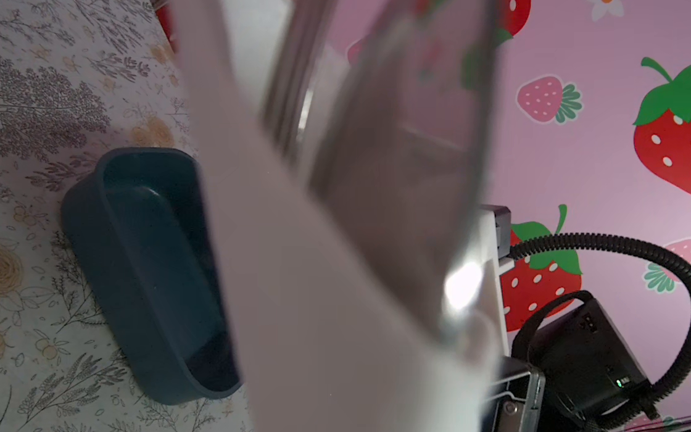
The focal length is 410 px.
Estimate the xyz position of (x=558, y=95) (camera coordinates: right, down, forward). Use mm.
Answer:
(331, -174, 606)

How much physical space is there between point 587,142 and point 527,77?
0.133 meters

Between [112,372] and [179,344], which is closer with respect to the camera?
[112,372]

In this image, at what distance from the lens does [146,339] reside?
393mm

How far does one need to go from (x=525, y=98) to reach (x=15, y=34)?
0.626m

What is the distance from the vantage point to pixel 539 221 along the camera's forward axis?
25.27 inches

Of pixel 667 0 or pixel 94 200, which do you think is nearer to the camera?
pixel 94 200

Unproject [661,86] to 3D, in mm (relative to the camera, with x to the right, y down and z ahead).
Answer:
(472, -181, 562)

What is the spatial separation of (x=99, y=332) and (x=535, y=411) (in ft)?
1.237

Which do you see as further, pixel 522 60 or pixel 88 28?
pixel 522 60

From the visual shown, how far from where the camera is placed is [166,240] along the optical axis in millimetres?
521

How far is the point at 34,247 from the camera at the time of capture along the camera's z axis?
1.274 feet

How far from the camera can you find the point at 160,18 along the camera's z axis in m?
0.745

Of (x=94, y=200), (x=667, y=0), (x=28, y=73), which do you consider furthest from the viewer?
(x=667, y=0)

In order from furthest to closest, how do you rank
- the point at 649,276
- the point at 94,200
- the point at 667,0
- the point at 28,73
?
the point at 649,276 > the point at 667,0 > the point at 28,73 > the point at 94,200

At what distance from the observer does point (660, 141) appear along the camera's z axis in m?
0.573

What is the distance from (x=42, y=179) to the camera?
419mm

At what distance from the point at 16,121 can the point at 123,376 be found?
237mm

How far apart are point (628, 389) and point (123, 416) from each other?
0.408 meters

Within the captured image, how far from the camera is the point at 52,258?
0.397 metres

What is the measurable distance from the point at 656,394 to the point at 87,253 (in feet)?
1.522

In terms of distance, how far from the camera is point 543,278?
65.5 cm

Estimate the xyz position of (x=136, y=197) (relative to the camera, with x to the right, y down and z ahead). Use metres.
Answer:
(-0.230, -0.019, 0.503)
